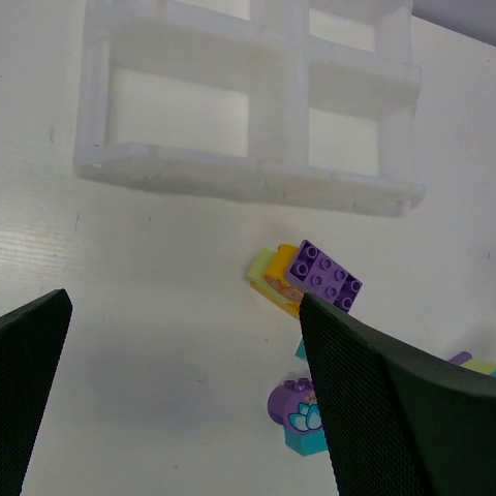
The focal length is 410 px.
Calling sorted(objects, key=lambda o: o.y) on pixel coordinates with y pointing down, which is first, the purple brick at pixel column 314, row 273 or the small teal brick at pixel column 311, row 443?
the purple brick

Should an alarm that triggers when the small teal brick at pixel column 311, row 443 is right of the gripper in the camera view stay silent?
no

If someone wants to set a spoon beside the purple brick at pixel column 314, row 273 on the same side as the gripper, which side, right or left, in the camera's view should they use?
left

